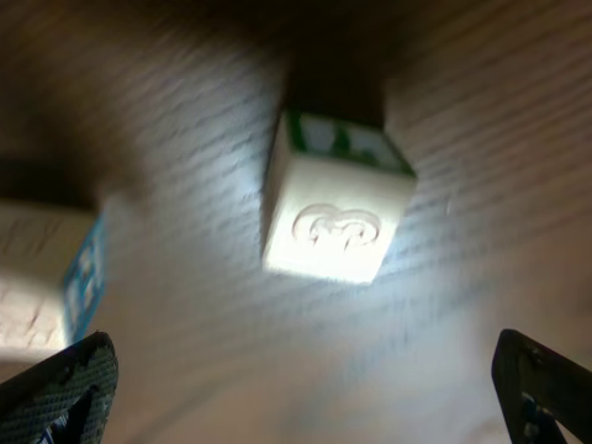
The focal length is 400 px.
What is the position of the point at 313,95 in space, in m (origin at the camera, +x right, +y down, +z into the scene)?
(0.005, -0.033, 0.104)

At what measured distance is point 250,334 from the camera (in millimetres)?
151

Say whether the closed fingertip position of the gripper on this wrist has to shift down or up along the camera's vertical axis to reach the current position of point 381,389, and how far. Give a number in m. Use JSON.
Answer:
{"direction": "down", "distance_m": 0.039}

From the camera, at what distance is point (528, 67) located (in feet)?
0.339

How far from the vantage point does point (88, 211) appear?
0.118 meters

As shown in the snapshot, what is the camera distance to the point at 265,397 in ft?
0.568

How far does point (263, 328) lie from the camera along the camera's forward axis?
0.491ft

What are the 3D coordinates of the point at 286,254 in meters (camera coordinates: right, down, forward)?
(-0.002, 0.008, 0.097)

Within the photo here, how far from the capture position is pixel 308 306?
14.5 cm

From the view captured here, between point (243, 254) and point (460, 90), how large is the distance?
0.080m

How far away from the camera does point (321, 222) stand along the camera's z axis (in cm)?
9.2

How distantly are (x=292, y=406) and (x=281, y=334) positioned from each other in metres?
0.047

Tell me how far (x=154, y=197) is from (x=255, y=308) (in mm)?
54

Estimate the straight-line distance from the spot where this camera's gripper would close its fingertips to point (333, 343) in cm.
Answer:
6.5

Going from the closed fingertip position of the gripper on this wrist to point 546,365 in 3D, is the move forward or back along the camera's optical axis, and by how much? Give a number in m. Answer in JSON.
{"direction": "back", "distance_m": 0.019}

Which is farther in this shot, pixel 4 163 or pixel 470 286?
pixel 470 286

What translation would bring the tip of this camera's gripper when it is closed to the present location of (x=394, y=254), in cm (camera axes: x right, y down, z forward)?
(3.3, -2.3, 3.9)

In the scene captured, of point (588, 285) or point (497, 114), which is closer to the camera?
point (497, 114)

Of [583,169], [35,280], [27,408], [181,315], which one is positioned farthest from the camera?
[181,315]

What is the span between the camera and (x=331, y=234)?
0.309 feet

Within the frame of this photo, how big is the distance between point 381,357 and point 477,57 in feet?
0.378

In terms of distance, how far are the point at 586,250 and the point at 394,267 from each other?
0.069 m

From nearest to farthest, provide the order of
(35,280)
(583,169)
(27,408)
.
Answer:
(27,408) < (35,280) < (583,169)

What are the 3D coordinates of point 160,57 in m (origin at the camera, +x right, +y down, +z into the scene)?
(-0.033, -0.040, 0.097)

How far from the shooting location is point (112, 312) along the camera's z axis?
0.460 ft

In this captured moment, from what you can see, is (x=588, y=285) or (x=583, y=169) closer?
(x=583, y=169)
